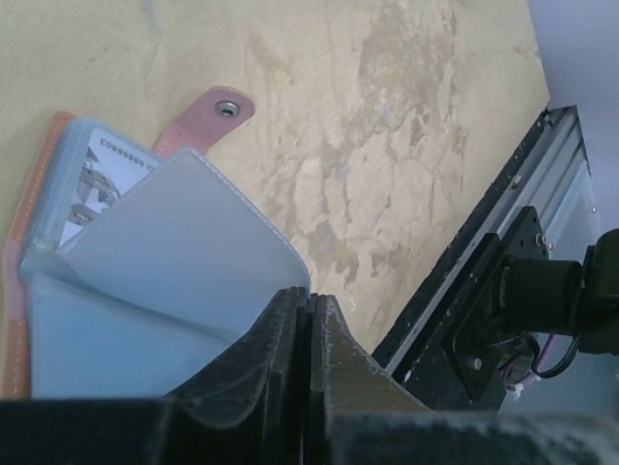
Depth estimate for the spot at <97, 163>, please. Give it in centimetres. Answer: It's 19.9 centimeters away.
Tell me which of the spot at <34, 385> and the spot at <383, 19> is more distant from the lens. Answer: The spot at <383, 19> is deeper.
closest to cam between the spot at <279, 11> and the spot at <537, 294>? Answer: The spot at <279, 11> is in front.
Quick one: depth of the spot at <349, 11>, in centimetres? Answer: Close to 31.4 centimeters.
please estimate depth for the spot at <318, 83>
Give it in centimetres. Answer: About 29.4 centimeters.
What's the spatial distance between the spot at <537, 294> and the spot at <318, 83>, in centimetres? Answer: Straight line: 24.5 centimeters.
